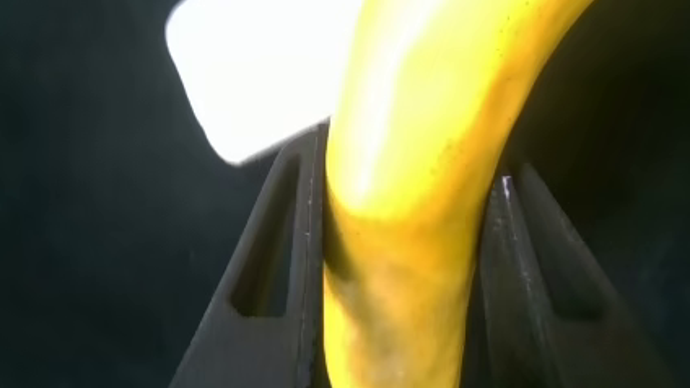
Question: Where along the depth axis is the point at (104, 222), counting from the camera? Tell me briefly.
Answer: Maybe 8.9 in.

Question: The point at (90, 111) is how far from the camera? Tell me briefly.
Answer: Depth: 8.6 in.

Question: Give me the range from the camera to the point at (585, 383). Tell me briefly.
Answer: Roughly 2.7 in.

Question: For this photo, is the point at (645, 204) or the point at (414, 142) closer to the camera? Tell me briefly.
Answer: The point at (414, 142) is the nearer one.

Question: Work out how far the point at (26, 46) is from the camera's viewpoint. Tell me briefly.
Answer: I'd estimate 8.7 in.

Question: Let me know the depth of the point at (269, 105). Tell me briefly.
Answer: Looks like 6.9 in.

